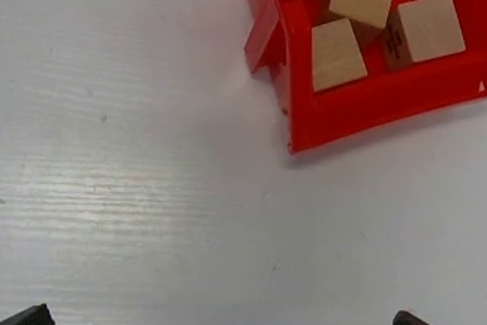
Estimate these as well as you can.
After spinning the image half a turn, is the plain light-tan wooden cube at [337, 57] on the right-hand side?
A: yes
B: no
B: no

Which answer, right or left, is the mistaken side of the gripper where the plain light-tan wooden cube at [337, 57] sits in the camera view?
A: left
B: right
A: left

